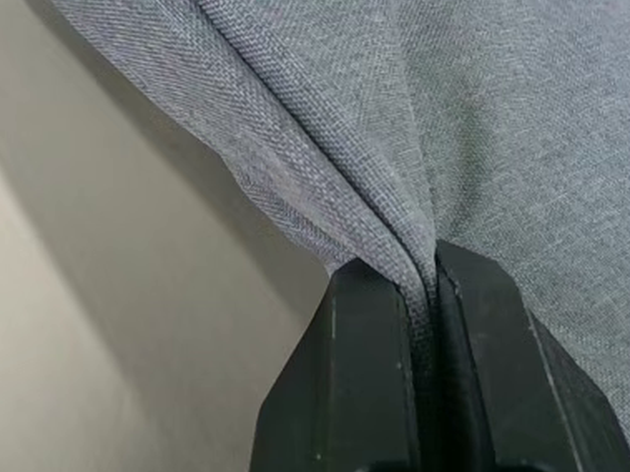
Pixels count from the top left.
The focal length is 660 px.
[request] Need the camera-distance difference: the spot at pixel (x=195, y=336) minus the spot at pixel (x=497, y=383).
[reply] Around 2.4 inches, I think.
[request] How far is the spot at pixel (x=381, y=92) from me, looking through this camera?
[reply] Estimated at 3.8 inches.
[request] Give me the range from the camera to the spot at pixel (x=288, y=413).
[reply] The depth is 2.6 inches.
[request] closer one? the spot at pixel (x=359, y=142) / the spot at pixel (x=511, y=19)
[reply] The nearer one is the spot at pixel (x=359, y=142).
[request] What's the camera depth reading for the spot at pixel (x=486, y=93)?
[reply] Its depth is about 4.7 inches.
